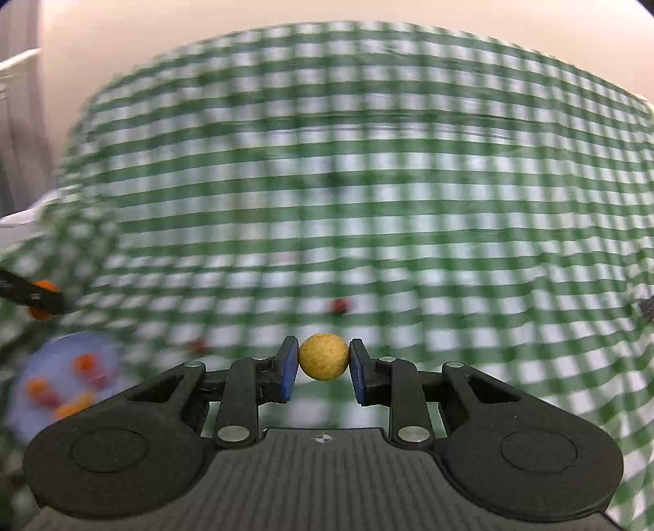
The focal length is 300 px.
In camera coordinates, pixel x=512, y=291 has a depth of 39cm.
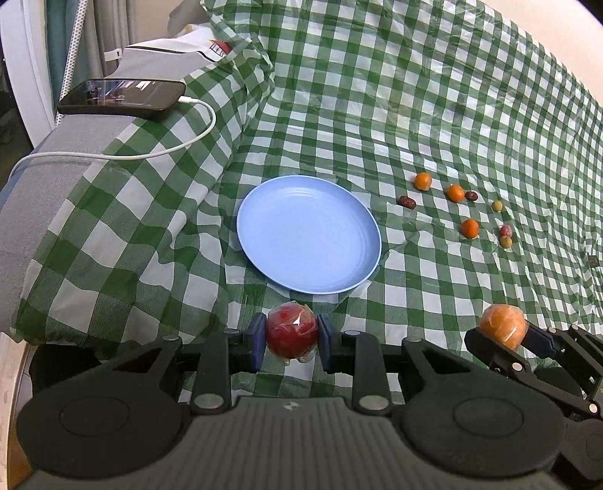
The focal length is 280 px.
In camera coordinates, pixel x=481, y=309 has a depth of 36cm.
